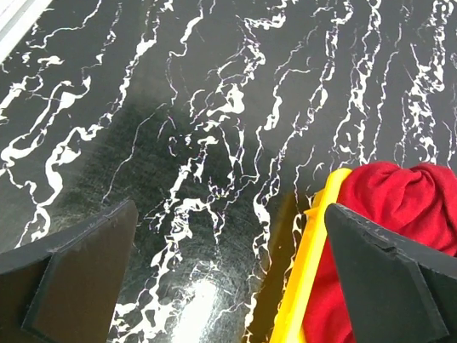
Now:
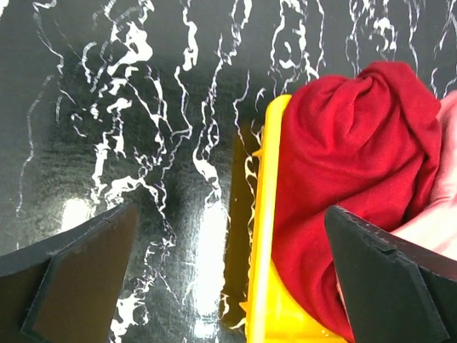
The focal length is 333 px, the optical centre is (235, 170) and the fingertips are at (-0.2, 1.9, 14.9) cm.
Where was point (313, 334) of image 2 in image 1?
out of view
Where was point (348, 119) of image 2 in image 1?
[397, 199]
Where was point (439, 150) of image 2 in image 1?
out of view
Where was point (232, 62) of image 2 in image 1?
[303, 135]
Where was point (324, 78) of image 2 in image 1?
[382, 163]
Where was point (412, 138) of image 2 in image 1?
[449, 230]
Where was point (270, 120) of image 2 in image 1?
[330, 184]
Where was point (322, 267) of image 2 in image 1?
[347, 328]
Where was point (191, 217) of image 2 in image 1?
[238, 250]
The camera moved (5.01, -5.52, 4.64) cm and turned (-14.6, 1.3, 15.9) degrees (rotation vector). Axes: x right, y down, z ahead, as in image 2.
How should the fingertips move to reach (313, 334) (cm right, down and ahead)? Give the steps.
Same point in image 1: out of view, so can't triangulate
Estimated depth ≈ 34.1 cm
Right of the camera ≈ 8.1 cm
Down from the camera ≈ 17.0 cm
Offset = (right, down, depth) - fingertips = (8.1, 17.0, 34.1) - (-0.2, 1.9, 14.9) = (8.3, 15.1, 19.2) cm
If I closed now, would that point be between the fingertips? no
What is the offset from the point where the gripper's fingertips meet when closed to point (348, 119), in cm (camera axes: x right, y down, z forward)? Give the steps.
Same point in image 1: (397, 199)
Lens distortion: small
With the camera's turn undone = (397, 199) rotated by (14.6, -1.3, -15.9) degrees = (382, 69)
Disparity in y = 69 - 119 = -50 px
Pixels from centre = 69 - 170 = -101 px
Depth = (focal length × move down - pixels from centre × move ahead) / disparity = (333 × (-5.52) - (-101) × 4.64) / (-50) = (-1838.16 - (-468.64)) / (-50) = -1369.52 / (-50) = 27.4 cm
Right of the camera = (x - centre x) × depth / focal length = (348 - 235) × 27.4 / 333 = 9.3 cm
Down from the camera = (y - centre y) × depth / focal length = (119 - 170) × 27.4 / 333 = -4.2 cm
Offset = (right, down, depth) - fingertips = (9.3, -4.2, 27.4) - (-0.2, 1.9, 14.9) = (9.5, -6.1, 12.5) cm
If I closed now, would that point be between the fingertips? no
